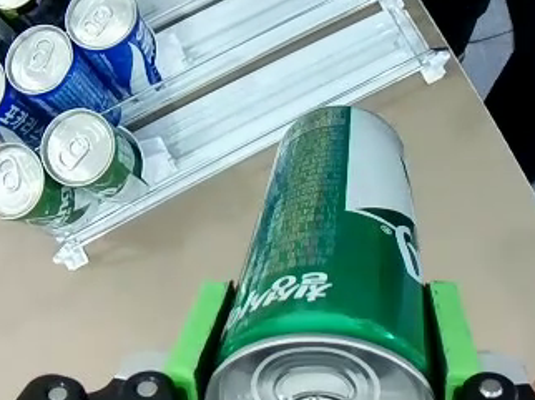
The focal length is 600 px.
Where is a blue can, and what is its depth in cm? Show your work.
Position in the image: (108, 29)
Opposite edges: (87, 56), (143, 23)
Size in pixels = √((143 − 87)² + (56 − 23)²) = 65 px
Actual size ≈ 4.5 cm
Depth = focal length × actual size ÷ size in pixels = 600 × 4.5 ÷ 65 = 41.5 cm
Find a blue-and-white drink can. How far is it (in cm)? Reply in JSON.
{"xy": [45, 67], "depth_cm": 37.9}
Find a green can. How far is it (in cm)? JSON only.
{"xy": [15, 191], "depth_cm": 36.2}
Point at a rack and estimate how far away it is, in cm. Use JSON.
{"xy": [274, 32], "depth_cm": 53.7}
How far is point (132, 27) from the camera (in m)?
0.392
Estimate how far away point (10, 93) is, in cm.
38.1
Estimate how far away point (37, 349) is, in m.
0.472
